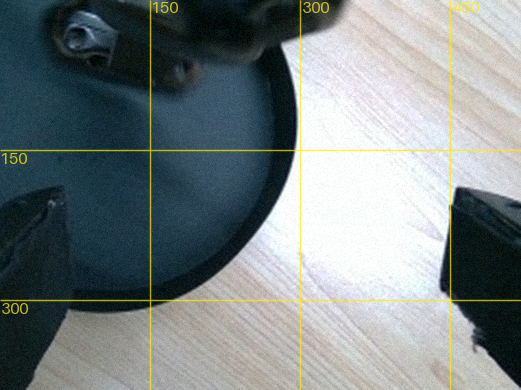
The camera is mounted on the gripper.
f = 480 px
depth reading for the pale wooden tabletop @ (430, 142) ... 0.25m
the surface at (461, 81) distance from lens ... 0.25m
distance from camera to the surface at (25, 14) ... 0.20m
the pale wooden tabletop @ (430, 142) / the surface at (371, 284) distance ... 0.08m
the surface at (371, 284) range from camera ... 0.24m
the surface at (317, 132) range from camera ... 0.23m
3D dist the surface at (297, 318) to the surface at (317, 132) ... 0.09m
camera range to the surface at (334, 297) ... 0.24m
